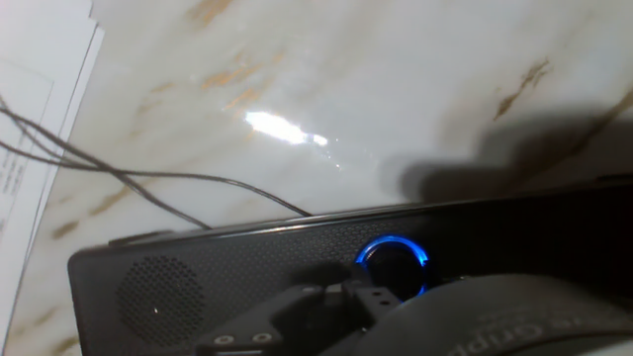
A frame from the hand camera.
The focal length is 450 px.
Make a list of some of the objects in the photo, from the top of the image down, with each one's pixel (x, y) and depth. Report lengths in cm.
1. white paper sheet: [48, 49], 27.4 cm
2. black soundbar speaker: [155, 294], 21.9 cm

